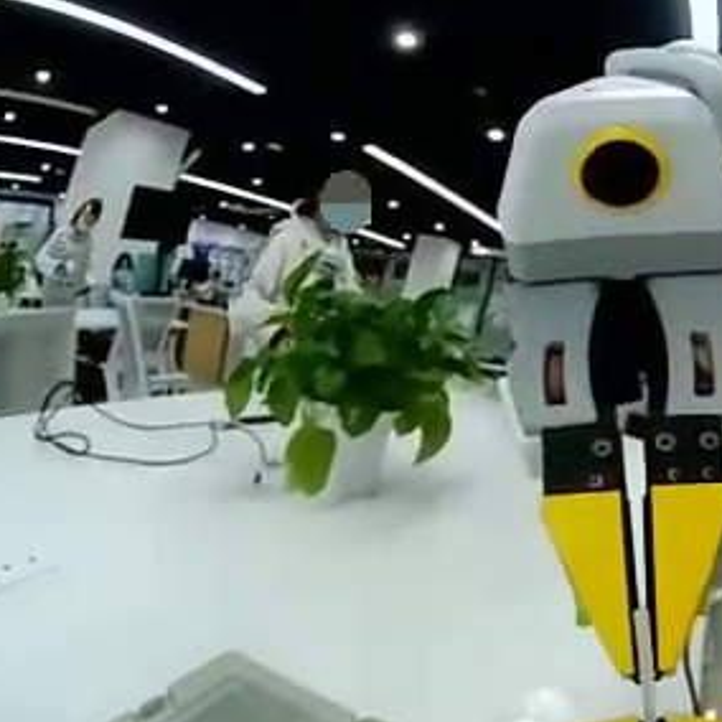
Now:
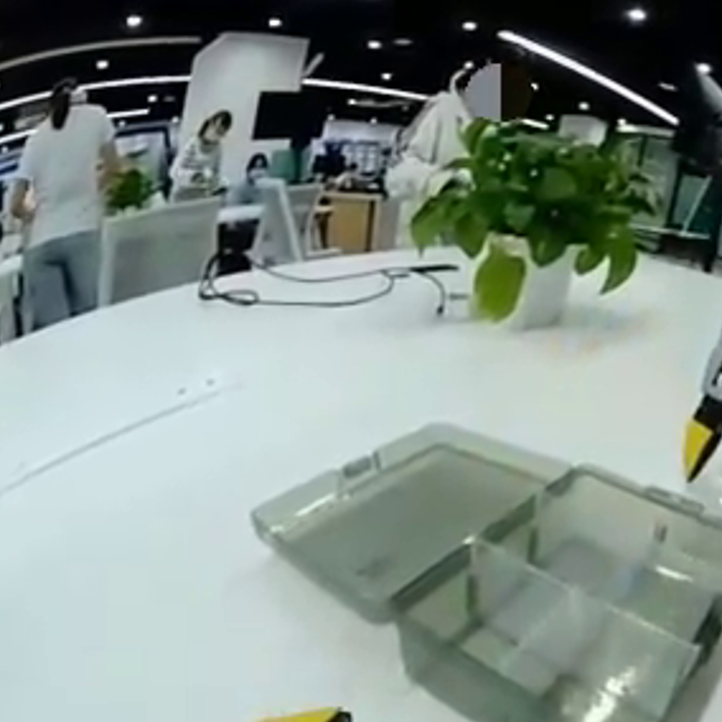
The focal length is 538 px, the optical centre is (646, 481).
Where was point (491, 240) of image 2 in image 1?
[303, 407]
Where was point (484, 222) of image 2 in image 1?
[296, 387]
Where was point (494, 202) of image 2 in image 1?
[307, 365]
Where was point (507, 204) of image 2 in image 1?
[318, 369]
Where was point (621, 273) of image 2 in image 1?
[436, 441]
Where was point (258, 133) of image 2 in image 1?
[126, 230]
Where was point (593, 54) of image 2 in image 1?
[451, 174]
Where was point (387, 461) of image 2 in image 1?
[182, 698]
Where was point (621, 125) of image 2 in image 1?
[474, 248]
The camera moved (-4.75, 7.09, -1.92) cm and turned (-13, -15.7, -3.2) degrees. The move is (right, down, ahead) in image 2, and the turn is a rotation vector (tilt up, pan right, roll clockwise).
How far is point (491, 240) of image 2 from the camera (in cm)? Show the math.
Same point in image 1: (303, 407)
Lens distortion: too large to triangulate
Depth: about 63.9 cm
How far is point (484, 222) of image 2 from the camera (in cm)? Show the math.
Same point in image 1: (296, 387)
Lens distortion: too large to triangulate
Depth: about 62.8 cm
